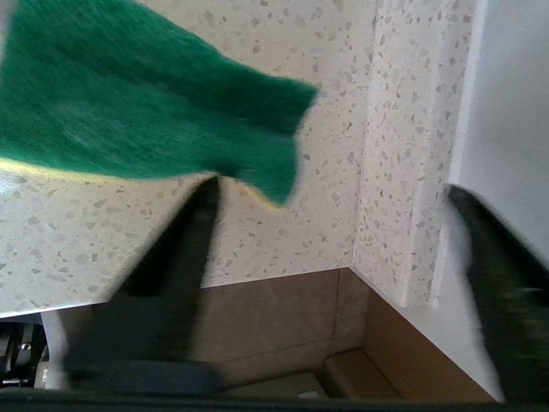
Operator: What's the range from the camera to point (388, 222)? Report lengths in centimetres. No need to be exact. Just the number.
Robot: 16
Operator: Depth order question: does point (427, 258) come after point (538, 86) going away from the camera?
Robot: Yes
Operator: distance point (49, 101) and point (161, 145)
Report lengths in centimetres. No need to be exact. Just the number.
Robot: 3
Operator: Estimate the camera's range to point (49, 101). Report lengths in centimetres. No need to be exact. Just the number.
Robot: 11
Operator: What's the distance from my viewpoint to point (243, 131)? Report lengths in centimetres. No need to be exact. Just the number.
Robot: 15
